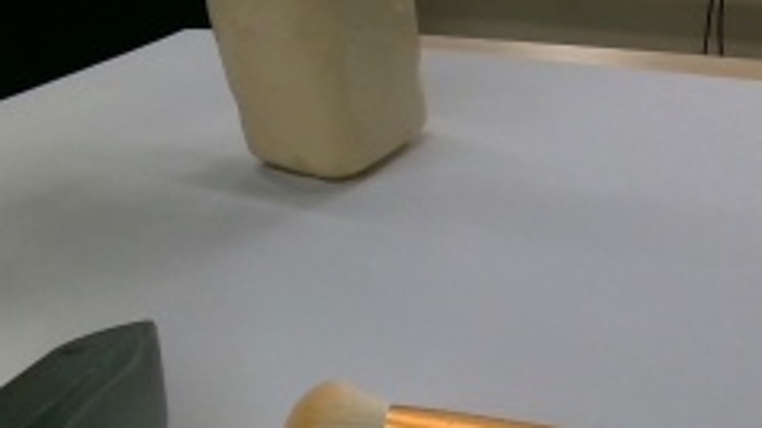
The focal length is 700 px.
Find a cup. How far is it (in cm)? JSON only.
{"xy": [323, 46], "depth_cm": 31.2}
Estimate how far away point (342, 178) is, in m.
0.357
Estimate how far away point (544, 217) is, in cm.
30.3
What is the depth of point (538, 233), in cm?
29.4
